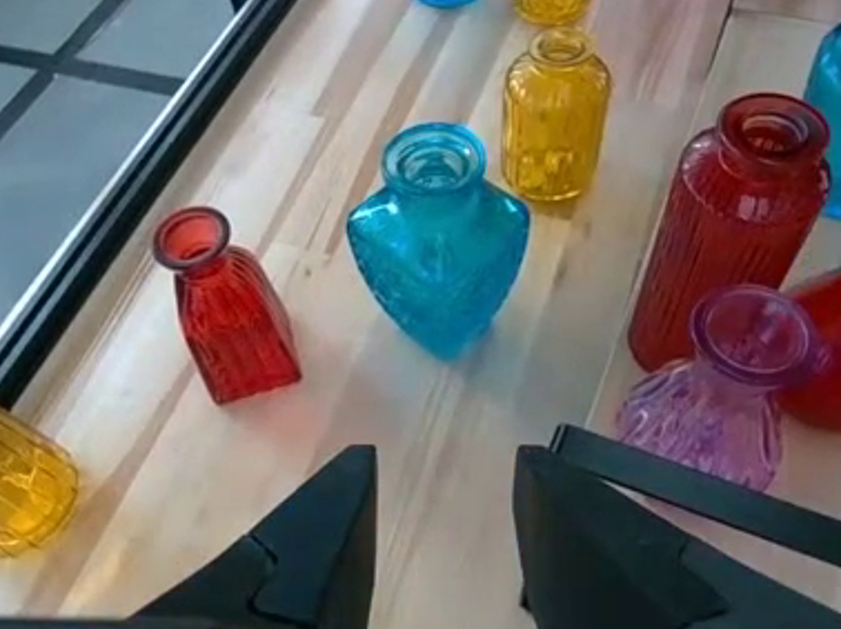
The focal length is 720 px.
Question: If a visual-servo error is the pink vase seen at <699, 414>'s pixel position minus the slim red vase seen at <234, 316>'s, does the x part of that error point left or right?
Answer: right

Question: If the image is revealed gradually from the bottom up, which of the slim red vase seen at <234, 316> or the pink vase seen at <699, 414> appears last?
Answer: the slim red vase

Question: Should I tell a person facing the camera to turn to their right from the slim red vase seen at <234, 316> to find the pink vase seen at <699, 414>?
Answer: no

